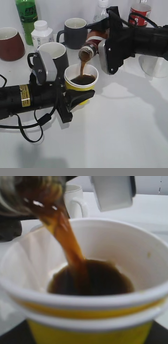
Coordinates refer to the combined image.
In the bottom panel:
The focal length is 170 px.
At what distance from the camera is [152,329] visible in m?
0.07

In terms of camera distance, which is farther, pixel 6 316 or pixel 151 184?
pixel 151 184

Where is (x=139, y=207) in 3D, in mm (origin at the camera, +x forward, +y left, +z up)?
(451, -147, 139)

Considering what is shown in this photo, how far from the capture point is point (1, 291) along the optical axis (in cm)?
21.5

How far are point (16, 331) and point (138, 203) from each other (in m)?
0.49

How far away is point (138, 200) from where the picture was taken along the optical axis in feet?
1.63

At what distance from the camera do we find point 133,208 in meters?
0.44

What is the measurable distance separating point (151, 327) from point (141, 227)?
30.4cm

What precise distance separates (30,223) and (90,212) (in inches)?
5.96

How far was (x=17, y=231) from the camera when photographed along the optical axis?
1.072ft

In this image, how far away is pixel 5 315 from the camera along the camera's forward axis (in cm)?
18.1

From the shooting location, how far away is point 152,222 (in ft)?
1.21

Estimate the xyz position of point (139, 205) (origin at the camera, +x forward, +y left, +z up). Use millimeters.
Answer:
(462, -148, 146)

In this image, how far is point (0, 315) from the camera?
182 millimetres

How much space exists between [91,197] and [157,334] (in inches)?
21.01
